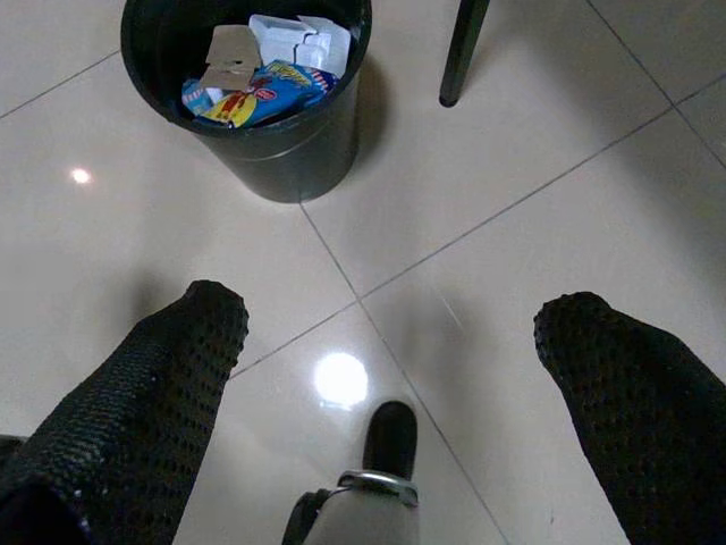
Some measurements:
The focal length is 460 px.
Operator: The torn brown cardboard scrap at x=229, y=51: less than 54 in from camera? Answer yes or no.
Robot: Yes.
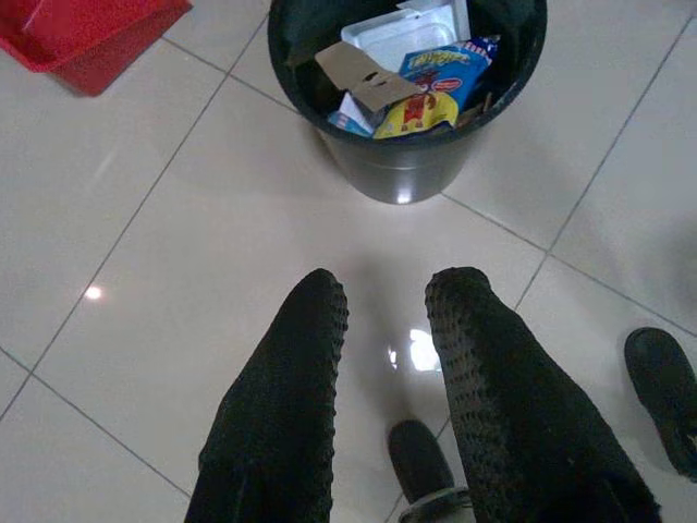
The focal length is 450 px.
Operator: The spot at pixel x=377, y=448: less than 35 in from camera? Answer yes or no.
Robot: Yes.
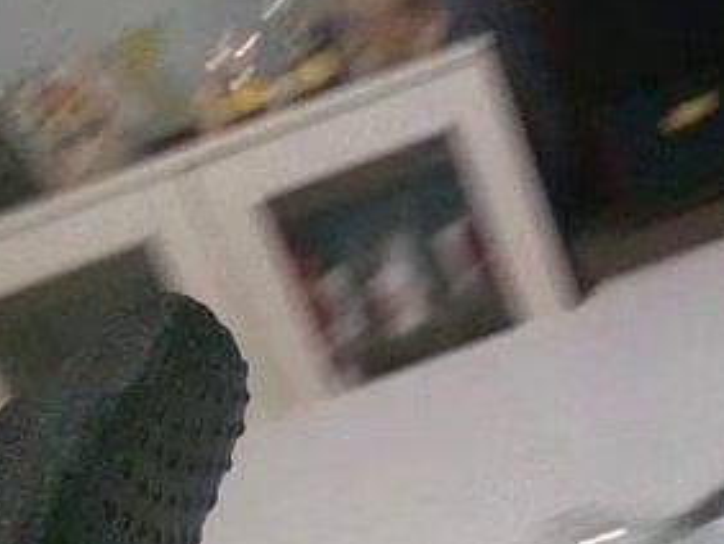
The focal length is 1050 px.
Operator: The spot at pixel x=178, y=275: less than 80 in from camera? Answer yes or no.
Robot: Yes.
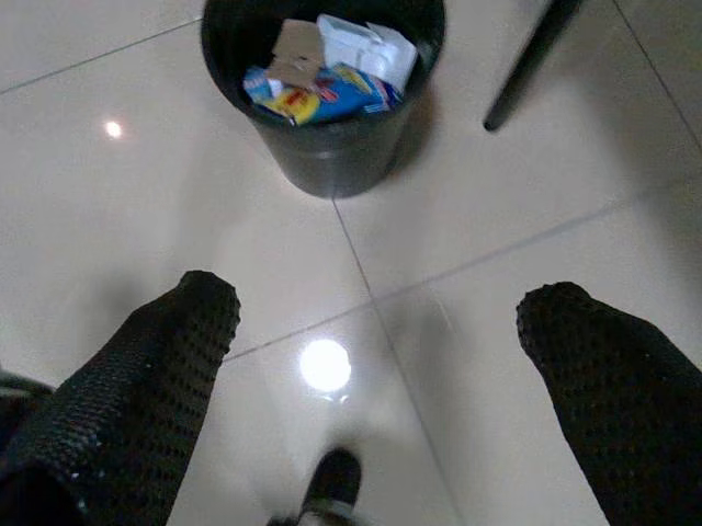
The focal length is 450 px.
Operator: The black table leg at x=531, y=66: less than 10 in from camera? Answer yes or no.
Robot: No.
